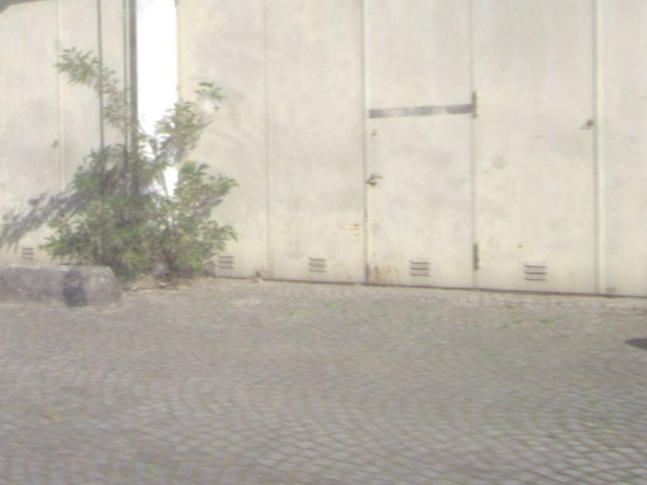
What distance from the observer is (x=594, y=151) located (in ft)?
29.0

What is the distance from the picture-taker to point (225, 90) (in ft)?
32.5

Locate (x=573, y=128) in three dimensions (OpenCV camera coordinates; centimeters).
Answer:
(225, -103, 888)

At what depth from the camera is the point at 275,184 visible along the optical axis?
9.81m

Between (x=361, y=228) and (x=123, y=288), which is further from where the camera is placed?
(x=361, y=228)

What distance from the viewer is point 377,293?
367 inches

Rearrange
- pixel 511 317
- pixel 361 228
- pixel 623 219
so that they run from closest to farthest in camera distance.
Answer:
pixel 511 317, pixel 623 219, pixel 361 228

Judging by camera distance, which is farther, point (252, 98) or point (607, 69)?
point (252, 98)

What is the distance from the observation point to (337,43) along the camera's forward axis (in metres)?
9.46

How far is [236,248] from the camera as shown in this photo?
1002cm

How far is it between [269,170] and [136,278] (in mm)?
1873

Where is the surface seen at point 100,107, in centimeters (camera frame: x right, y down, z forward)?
(-268, -157, 1045)

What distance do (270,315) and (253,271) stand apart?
1933mm

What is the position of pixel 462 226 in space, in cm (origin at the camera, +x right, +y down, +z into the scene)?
(131, -16, 925)

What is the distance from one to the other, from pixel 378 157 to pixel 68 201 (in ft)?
12.8

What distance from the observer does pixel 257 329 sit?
737 cm

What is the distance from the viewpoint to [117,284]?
8.03 meters

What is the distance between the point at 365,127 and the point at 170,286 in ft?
8.55

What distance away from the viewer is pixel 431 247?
30.7 feet

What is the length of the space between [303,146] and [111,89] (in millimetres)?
2497

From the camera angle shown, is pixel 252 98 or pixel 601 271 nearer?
pixel 601 271

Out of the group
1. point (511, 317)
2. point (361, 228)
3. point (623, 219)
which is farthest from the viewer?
point (361, 228)

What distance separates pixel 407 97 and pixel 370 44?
65cm
